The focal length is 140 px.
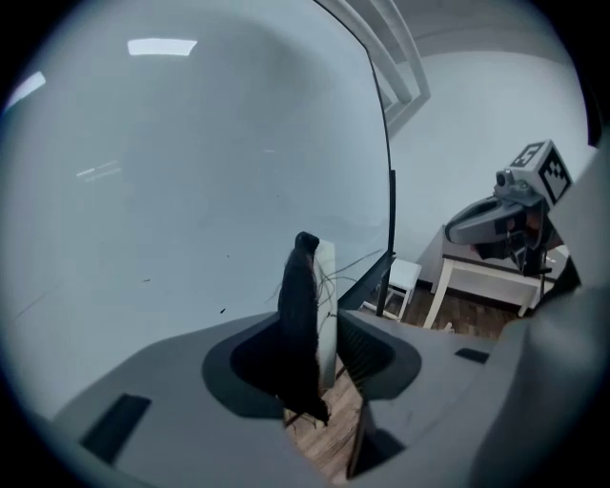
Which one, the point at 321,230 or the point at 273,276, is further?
the point at 321,230

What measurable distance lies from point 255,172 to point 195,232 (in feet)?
0.29

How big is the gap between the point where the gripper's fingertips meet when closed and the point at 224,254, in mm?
107

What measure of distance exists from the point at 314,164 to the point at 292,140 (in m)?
0.05

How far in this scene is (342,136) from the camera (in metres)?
0.25

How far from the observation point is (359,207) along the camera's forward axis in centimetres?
32.3

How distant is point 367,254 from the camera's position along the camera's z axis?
390 mm

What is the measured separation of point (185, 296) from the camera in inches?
4.42

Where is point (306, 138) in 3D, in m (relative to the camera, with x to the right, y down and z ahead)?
(-0.003, -0.155, 0.187)

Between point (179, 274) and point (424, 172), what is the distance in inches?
68.97

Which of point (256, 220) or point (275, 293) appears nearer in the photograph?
point (256, 220)

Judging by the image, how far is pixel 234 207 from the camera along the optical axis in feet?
0.45

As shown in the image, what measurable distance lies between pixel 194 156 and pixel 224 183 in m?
0.04

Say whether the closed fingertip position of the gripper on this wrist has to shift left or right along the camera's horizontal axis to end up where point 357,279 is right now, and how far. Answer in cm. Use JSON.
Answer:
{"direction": "right", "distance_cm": 12.5}

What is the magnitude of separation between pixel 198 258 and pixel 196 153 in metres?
0.10

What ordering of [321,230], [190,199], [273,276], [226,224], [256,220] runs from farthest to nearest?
[321,230] → [273,276] → [256,220] → [226,224] → [190,199]

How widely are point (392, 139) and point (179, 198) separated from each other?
1.82 metres

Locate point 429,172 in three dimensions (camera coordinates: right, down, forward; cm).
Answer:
(116.9, -68.4, 106.3)

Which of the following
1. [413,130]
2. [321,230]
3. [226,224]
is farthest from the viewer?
[413,130]

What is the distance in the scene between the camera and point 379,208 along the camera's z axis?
16.59 inches

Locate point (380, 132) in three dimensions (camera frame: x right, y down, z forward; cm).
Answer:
(24.5, -37.5, 38.5)

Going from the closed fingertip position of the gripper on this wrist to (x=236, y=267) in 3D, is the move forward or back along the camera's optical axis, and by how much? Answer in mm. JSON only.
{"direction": "forward", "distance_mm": 39}

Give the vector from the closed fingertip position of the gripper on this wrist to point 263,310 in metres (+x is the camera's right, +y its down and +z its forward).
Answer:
(-0.068, 0.038, 0.069)

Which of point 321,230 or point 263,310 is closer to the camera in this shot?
point 263,310

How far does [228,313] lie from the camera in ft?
0.48

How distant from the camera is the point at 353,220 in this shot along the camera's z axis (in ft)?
1.01

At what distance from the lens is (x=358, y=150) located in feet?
0.97
